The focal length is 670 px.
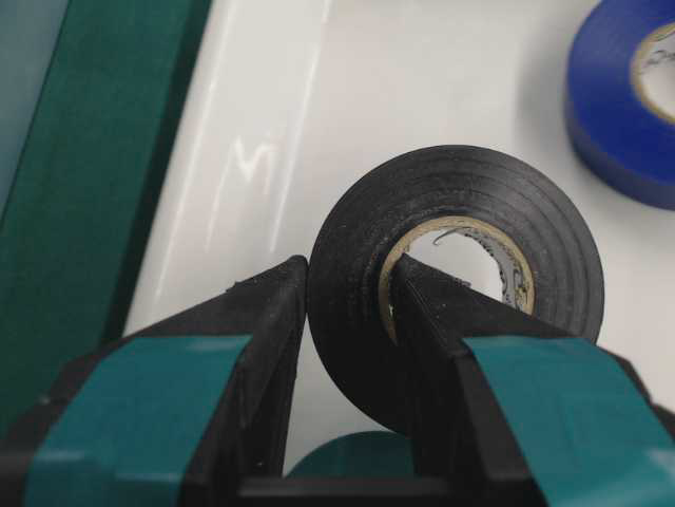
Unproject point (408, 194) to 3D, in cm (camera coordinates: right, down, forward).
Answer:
(1.7, -1.2, 14.5)

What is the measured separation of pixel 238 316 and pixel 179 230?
0.327 feet

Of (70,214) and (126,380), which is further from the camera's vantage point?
(70,214)

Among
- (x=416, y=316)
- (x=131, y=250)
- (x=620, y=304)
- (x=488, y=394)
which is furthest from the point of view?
(x=131, y=250)

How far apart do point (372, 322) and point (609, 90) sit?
11.4 centimetres

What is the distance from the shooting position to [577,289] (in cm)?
14.0

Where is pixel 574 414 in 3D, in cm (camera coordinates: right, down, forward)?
(2.8, 1.9, 7.6)

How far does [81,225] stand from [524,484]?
226 mm

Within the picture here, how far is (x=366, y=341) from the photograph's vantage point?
143 mm

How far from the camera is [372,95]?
0.243 m

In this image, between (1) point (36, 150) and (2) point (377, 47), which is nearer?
(2) point (377, 47)

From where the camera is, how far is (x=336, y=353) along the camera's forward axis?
144mm

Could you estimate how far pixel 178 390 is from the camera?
83mm

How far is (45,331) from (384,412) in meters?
0.159

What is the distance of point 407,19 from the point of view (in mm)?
249

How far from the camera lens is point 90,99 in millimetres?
278

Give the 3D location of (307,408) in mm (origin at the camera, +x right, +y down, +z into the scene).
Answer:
(-7, 51, 217)

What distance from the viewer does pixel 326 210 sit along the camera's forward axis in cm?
23.5

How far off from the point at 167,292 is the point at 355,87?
0.335 feet

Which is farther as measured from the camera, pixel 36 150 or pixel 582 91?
pixel 36 150

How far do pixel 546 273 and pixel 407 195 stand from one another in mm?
33

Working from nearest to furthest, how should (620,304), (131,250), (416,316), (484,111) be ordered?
(416,316)
(620,304)
(484,111)
(131,250)

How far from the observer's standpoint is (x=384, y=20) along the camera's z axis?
0.823 feet
